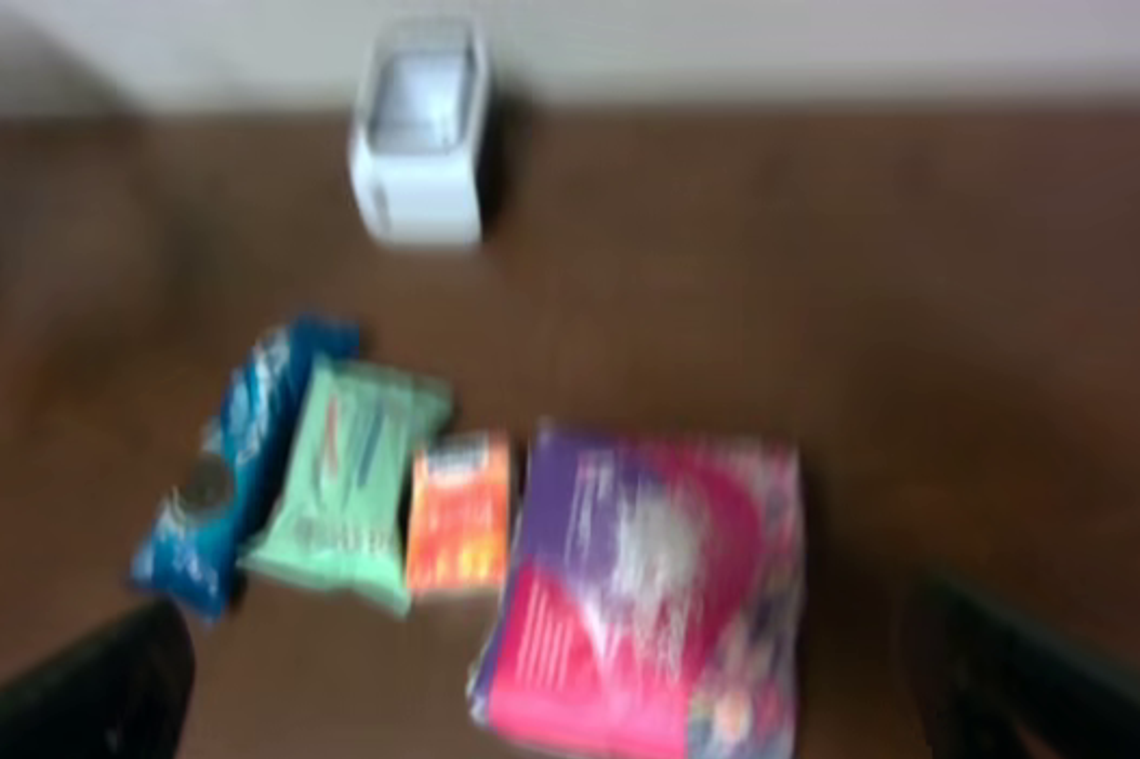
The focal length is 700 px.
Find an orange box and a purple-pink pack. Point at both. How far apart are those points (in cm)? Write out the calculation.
Orange box: pixel (461, 472), depth ≈ 35.1 cm
Purple-pink pack: pixel (634, 671), depth ≈ 26.0 cm
Offset in the image plane ≈ 9.6 cm
Depth offset = 35.1 - 26.0 = 9.1 cm
Total distance = √(offset in the image plane² + depth offset²) = √(9.6² + 9.1²) = 13.2 cm
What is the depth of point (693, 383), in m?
0.391
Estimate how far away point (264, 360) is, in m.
0.414
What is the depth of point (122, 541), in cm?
39.9
